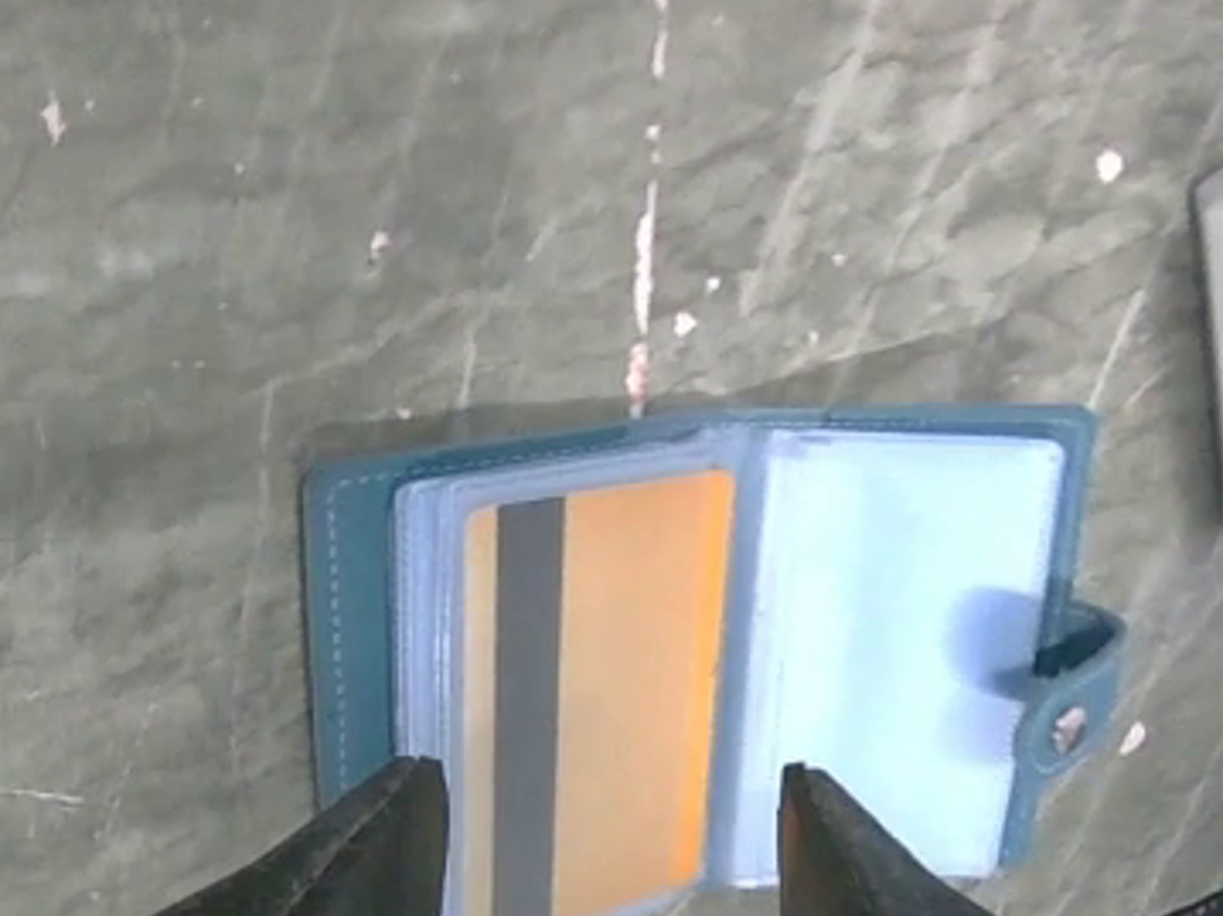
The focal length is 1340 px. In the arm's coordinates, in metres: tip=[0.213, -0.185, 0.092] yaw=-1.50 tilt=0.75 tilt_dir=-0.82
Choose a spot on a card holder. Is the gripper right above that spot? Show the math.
Card holder: pixel (635, 618)
Spot straight below the gripper: (386, 581)
Gap right in the picture ≈ 0.044 m
Gap up in the picture ≈ -0.017 m
Picture right, in the arm's axes = (cos(yaw), sin(yaw)) = (cos(-1.50), sin(-1.50)) = (0.071, -0.997)
Picture up, in the arm's axes = (-sin(yaw), cos(yaw)) = (0.997, 0.071)
Move = gap right * picture right + gap up * picture up = 0.044 * (0.071, -0.997) + (-0.017) * (0.997, 0.071) = (-0.014, -0.045) m
Target = tip + move = (0.213, -0.185) + (-0.014, -0.045) = (0.199, -0.230) m
Distance to move = sqrt((-0.014)^2 + (-0.045)^2) = 0.047 m
Lined up (within 0.02 m)? 0.047 >= 0.02, so no
